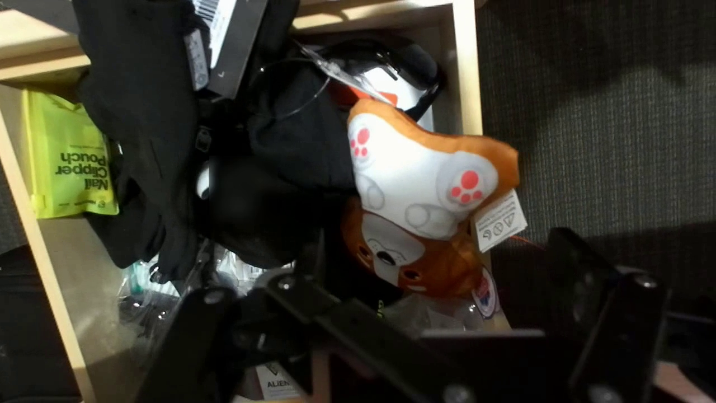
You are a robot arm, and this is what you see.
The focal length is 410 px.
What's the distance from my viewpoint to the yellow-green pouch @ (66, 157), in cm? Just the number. 31.0
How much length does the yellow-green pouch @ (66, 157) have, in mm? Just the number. 92
